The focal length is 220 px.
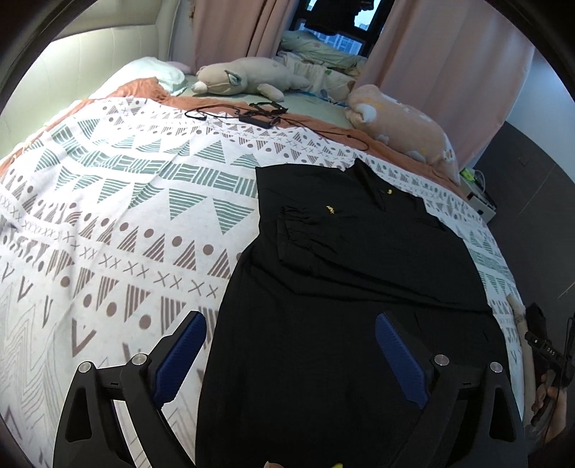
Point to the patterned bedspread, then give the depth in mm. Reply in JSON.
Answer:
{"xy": [118, 216], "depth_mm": 266}

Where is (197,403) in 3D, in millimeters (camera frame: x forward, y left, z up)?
(158, 86, -145)

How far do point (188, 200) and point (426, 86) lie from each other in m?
1.608

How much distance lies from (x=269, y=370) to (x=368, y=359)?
0.119 meters

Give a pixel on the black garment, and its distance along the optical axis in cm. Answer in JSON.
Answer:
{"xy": [345, 273], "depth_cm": 29.6}

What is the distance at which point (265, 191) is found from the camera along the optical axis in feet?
1.206

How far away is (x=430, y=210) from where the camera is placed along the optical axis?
0.557m

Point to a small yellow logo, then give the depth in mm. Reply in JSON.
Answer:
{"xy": [331, 209], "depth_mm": 378}

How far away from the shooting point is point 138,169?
344 mm

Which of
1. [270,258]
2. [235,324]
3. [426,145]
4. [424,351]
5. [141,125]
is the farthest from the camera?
[426,145]

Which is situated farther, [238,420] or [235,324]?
[235,324]

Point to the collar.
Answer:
[370, 180]

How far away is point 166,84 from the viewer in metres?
0.655

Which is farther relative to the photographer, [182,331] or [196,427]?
[196,427]

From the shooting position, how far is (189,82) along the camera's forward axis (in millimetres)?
832

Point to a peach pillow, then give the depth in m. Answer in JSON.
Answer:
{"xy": [402, 125], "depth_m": 0.767}

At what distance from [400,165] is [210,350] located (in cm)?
79.6

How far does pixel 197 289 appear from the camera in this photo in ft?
0.780

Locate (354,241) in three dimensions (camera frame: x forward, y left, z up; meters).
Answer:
(0.342, -0.104, 0.012)

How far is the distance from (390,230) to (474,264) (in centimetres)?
29.8

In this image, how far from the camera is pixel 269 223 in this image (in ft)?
1.053

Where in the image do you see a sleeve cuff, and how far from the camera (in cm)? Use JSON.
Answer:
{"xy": [290, 244], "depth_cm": 30.2}

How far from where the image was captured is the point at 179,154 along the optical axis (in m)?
0.399
